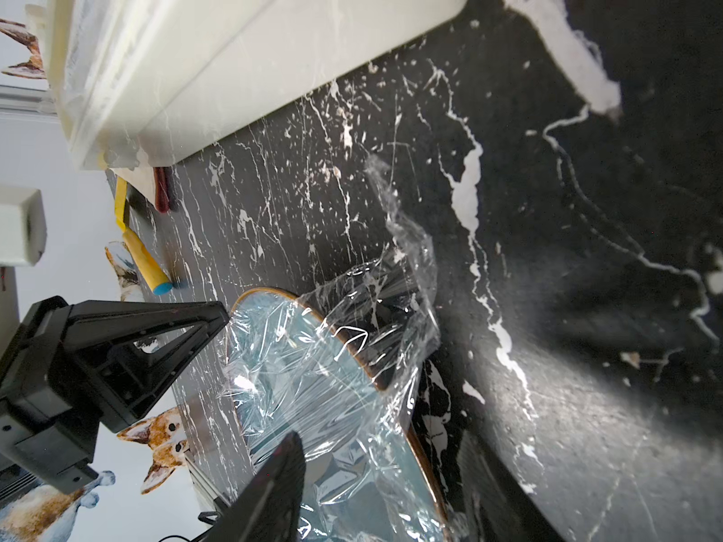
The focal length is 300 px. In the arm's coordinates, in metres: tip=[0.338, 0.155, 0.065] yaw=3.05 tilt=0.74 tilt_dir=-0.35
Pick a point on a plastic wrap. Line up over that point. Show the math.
Plastic wrap: at (326, 352)
Spot straight below the gripper: (468, 368)
Error right in the picture: about -0.082 m
Error up in the picture: about -0.019 m (measured parallel to the ground, though from here the point appears above the landing spot)
Picture right, in the arm's axes = (cos(yaw), sin(yaw)) = (cos(3.05), sin(3.05)) = (-0.996, 0.091)
Picture up, in the arm's axes = (-sin(yaw), cos(yaw)) = (-0.091, -0.996)
Move = error right * picture right + error up * picture up = -0.082 * (-0.996, 0.091) + (-0.019) * (-0.091, -0.996) = (0.083, 0.011) m
Goal = tip + move = (0.338, 0.155) + (0.083, 0.011) = (0.421, 0.166) m
Distance to move = sqrt(0.083^2 + 0.011^2) = 0.084 m
Lined up to begin with (within 0.02 m)? 0.084 >= 0.02, so no
